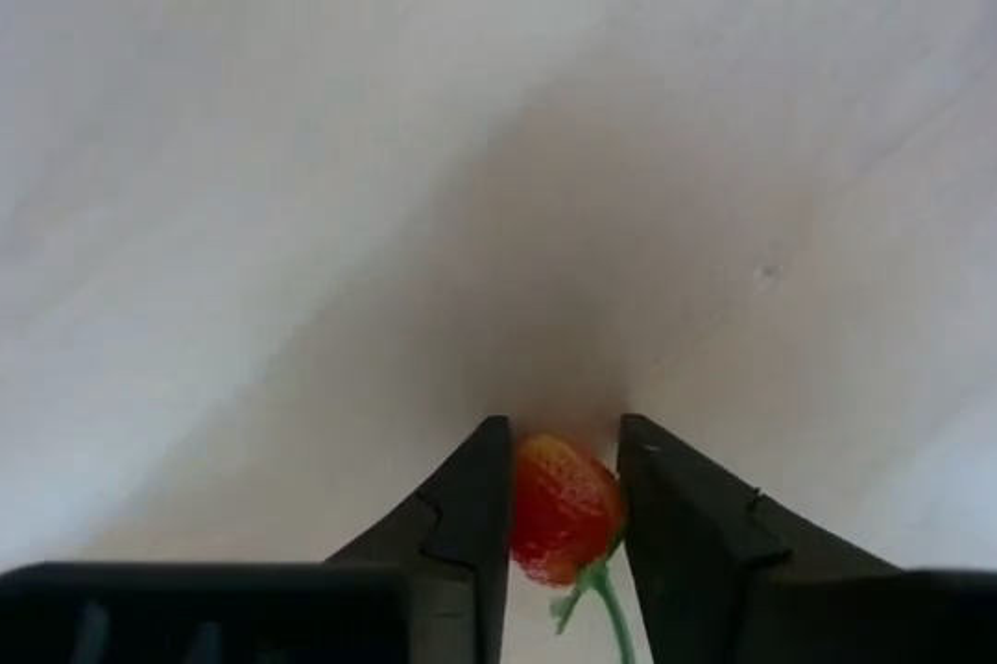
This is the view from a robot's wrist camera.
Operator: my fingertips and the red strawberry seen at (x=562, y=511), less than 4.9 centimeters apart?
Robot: yes
